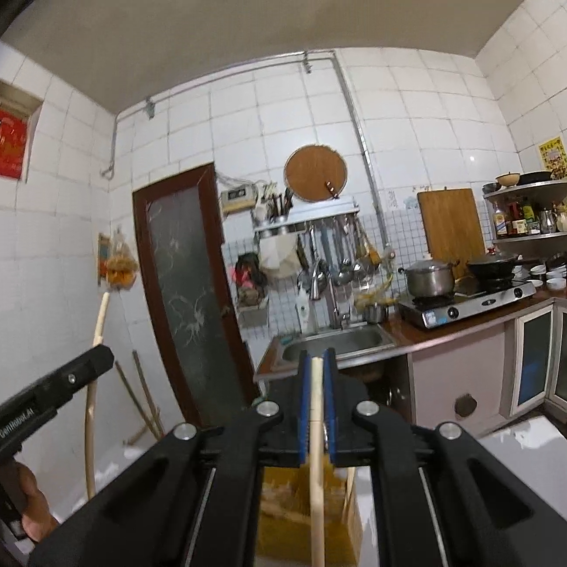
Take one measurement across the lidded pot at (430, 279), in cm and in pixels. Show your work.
Physical span ≈ 18.7 cm
Edge pixels: (426, 297), (427, 257)
Span in the image = √((427 - 426)² + (297 - 257)²) = 40 px
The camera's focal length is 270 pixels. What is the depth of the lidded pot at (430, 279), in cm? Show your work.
Distance from the camera = focal length · physical span / span in the image = 270 · 18.7 / 40 = 126.2 cm
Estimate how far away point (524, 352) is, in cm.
101.1
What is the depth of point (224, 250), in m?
1.523
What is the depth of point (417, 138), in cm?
148.5
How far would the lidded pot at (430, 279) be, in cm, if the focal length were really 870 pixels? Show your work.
Distance from the camera = focal length · physical span / span in the image = 870 · 18.7 / 40 = 406.7 cm
